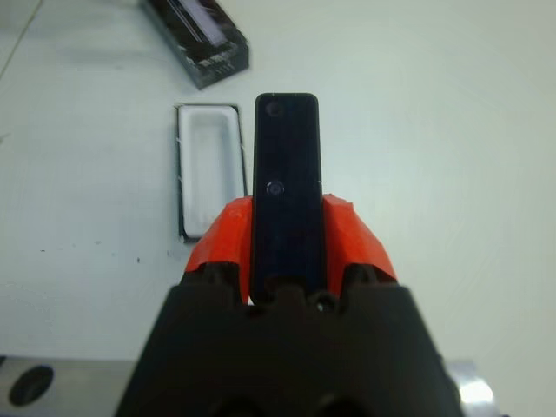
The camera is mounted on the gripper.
Q1. Depth check: is pixel <320, 230> in front of the box located at <209, 169> from the camera's point of view?
A1. yep

Q2. Does the camera see pixel <506, 303> from a shorter distance than pixel <426, 82>?
A2. yep

Q3. Can you see whether pixel <166, 140> or pixel <493, 156> is farther from the camera?
A3. pixel <493, 156>

Q4. I'd like to know the distance between pixel <320, 230> and pixel <432, 250>. I need it in inches. Just the number.
A4. 6.9

